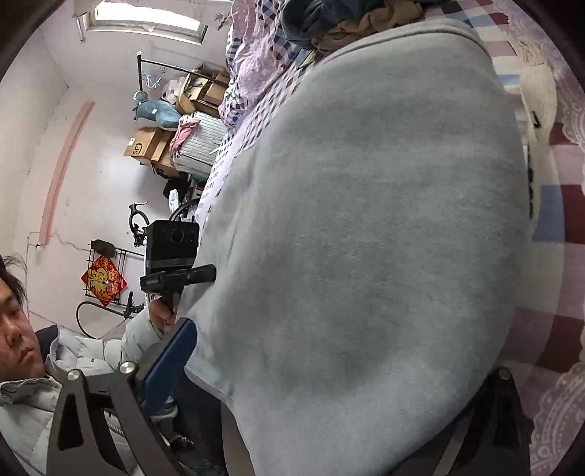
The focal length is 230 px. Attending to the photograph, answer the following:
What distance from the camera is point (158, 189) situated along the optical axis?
190.7 cm

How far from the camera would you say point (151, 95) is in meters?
1.321

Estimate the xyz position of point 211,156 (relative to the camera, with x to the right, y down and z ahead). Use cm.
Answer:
(-53.2, -67.9, 140.2)

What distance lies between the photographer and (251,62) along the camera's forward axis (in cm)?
56.4

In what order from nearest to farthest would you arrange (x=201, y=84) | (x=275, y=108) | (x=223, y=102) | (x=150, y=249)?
(x=150, y=249)
(x=275, y=108)
(x=223, y=102)
(x=201, y=84)

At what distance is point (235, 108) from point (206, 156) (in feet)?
2.422

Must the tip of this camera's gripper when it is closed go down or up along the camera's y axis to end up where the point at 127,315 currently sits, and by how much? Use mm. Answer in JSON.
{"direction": "down", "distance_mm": 482}

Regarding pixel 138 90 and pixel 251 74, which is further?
pixel 138 90

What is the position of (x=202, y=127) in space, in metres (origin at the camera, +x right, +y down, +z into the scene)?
(-0.603, -0.893, 1.324)

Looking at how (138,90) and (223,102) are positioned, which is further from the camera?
(138,90)

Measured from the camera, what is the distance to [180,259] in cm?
32.8

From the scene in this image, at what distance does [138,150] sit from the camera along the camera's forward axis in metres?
1.462

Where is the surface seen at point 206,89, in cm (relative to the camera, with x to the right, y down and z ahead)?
(-60.3, -121.8, 125.5)

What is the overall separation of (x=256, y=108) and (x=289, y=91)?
31.4 centimetres

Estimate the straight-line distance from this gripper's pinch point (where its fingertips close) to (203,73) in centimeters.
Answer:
191.8

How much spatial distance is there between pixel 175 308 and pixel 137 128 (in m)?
2.098

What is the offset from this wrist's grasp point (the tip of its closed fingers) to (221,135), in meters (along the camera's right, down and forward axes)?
(-0.476, -0.884, 1.270)

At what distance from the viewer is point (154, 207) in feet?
6.284

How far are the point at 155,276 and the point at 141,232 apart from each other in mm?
1635

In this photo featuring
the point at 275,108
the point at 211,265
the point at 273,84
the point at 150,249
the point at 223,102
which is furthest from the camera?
the point at 223,102

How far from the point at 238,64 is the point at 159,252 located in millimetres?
774

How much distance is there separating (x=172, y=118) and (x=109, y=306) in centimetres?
190.1

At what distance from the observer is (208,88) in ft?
4.119

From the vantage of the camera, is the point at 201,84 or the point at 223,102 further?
the point at 201,84

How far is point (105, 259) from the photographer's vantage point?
1702 mm

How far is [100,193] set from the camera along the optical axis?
1.629m
